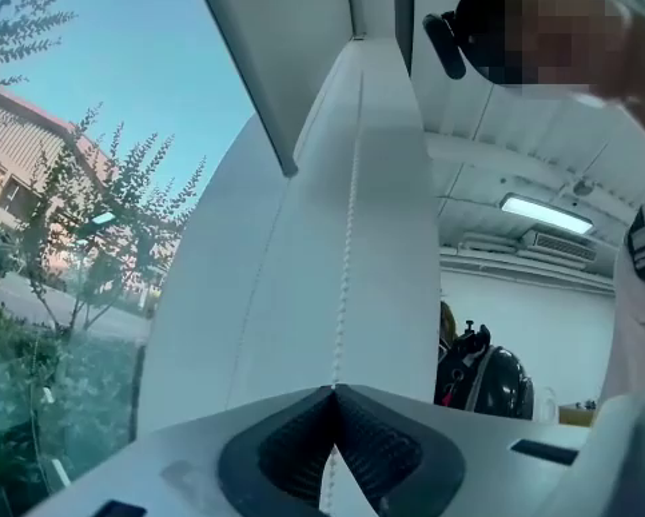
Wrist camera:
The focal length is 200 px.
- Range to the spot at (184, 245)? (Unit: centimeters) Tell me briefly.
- The distance from the camera to the spot at (184, 245) is 27.1cm.
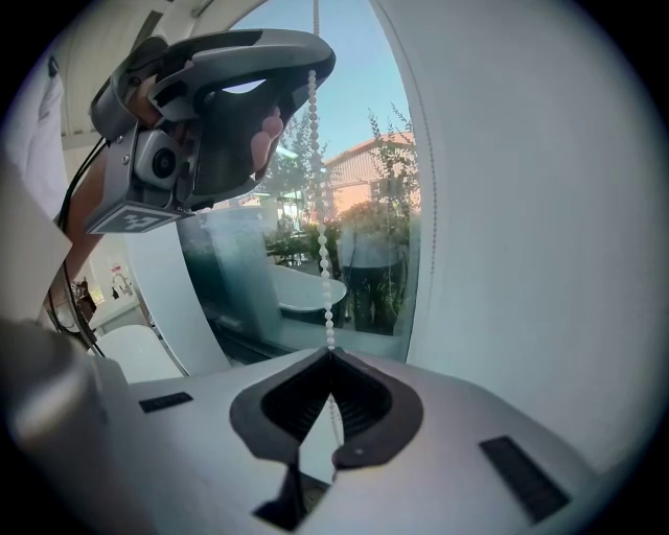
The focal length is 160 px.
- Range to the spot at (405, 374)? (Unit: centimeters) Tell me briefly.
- The distance from the camera to the spot at (405, 374) is 6.6cm.
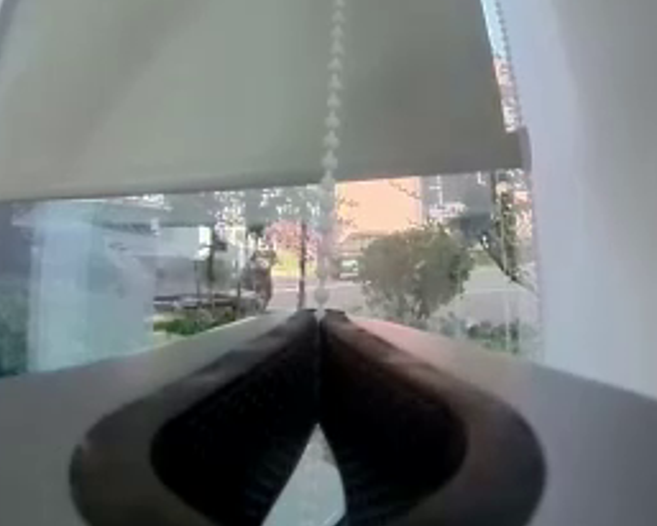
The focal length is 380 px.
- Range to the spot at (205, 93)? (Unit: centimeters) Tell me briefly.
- The distance from the camera to the spot at (205, 93) is 26.6cm.
